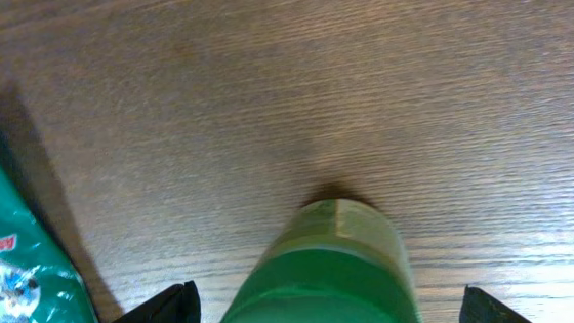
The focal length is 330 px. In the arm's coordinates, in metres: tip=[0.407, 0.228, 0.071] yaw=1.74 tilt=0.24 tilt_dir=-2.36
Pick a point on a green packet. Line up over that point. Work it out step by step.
Green packet: pixel (44, 311)
Going straight down, the gripper lands at: (320, 305)
Gap right in the picture ≈ -0.168 m
Gap up in the picture ≈ -0.059 m
Picture right, in the arm's axes = (cos(yaw), sin(yaw)) = (cos(1.74), sin(1.74)) = (-0.168, 0.986)
Picture up, in the arm's axes = (-sin(yaw), cos(yaw)) = (-0.986, -0.168)
Move = gap right × picture right + gap up × picture up = -0.168 × (-0.168, 0.986) + (-0.059) × (-0.986, -0.168) = (0.086, -0.156) m
Target = tip + move = (0.407, 0.228) + (0.086, -0.156) = (0.493, 0.072) m
Length of the move = √(0.086² + (-0.156)²) = 0.178 m
Lined up before the move (within 0.02 m)? 0.178 ≥ 0.02, so no
